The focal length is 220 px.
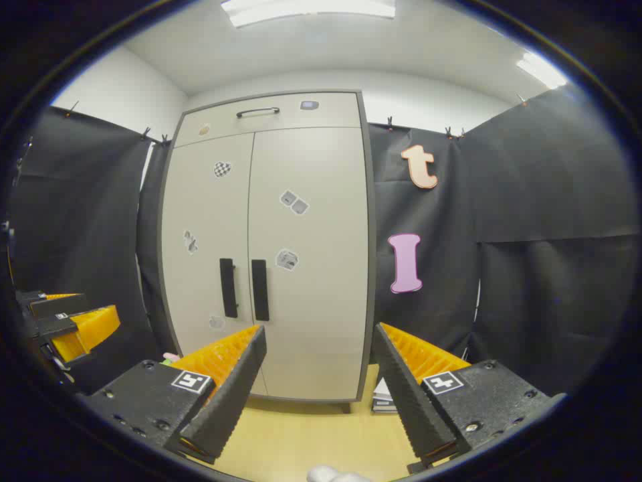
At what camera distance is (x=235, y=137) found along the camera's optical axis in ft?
1.306

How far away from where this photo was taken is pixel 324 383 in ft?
1.310

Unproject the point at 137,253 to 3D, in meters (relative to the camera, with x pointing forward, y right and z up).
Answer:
(0.822, -0.970, -0.066)

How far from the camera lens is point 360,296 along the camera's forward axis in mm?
399

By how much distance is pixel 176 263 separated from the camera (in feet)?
1.267

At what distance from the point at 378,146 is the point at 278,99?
68.4 centimetres

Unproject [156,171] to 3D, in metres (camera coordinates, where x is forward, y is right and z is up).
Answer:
(0.840, -0.880, 0.430)

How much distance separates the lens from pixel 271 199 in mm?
398

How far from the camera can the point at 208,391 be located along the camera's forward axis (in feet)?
0.194

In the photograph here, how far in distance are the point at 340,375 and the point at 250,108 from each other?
738mm

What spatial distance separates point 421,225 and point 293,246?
0.754 metres

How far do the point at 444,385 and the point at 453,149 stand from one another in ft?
4.390

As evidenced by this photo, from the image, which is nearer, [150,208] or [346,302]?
[346,302]

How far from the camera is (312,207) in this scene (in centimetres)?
40.0

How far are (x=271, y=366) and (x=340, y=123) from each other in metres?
0.630

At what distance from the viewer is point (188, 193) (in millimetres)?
390

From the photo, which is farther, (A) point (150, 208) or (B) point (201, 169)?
(A) point (150, 208)

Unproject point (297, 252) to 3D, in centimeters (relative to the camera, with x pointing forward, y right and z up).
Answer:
(39.8, -4.4, -2.5)

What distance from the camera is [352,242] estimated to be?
400 mm

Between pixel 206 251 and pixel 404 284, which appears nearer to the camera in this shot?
pixel 206 251

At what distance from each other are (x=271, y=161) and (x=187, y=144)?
0.754 ft
